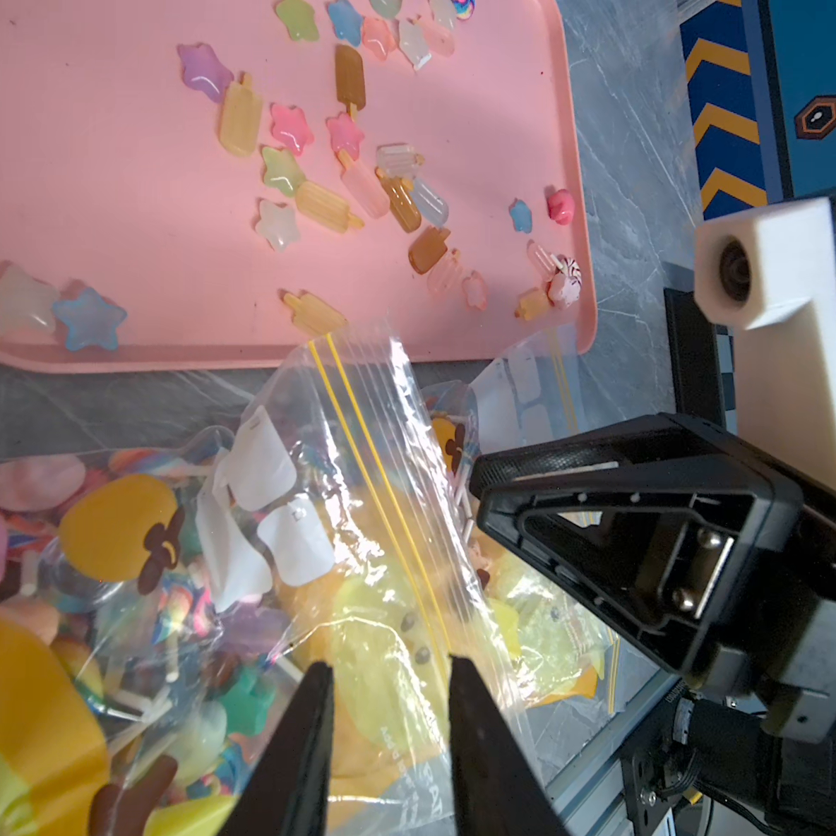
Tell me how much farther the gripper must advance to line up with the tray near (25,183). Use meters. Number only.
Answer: 0.109
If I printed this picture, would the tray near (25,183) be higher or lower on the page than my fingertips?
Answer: higher
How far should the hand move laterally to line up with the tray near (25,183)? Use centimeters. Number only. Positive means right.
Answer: -12.1
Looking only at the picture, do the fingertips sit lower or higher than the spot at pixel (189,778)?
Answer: higher
